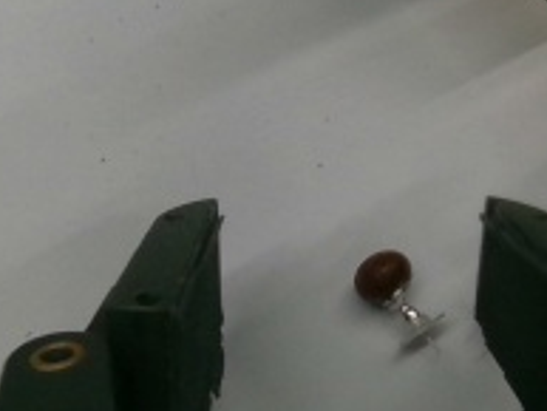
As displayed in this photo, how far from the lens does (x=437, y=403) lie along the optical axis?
0.112 meters

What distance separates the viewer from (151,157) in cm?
13.6

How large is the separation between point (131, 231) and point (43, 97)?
4.1 cm

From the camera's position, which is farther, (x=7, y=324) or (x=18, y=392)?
(x=7, y=324)

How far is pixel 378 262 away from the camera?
11.4 centimetres

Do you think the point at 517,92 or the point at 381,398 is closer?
the point at 381,398

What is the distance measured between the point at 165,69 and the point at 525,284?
0.098m

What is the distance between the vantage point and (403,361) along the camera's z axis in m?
0.116

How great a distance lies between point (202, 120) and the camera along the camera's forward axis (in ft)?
0.460

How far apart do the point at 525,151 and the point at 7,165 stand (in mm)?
115

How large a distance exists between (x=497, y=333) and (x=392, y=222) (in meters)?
0.043

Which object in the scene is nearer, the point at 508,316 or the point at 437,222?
the point at 508,316

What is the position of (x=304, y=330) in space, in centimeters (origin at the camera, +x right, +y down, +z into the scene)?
(0.6, 2.4, 11.8)

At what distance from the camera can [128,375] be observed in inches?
2.71

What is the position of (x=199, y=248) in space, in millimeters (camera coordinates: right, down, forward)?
(-10, 6, 84)

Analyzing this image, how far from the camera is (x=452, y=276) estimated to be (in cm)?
12.3

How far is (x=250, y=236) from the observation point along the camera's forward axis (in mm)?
127
